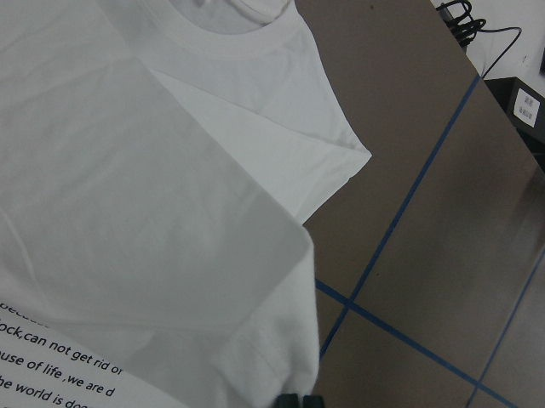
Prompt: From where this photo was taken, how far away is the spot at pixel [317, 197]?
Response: Around 19.3 inches.

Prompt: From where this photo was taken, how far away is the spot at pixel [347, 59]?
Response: Around 18.9 inches.

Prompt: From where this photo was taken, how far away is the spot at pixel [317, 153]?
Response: Around 18.8 inches.

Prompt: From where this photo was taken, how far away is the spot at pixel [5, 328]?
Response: Around 13.5 inches.

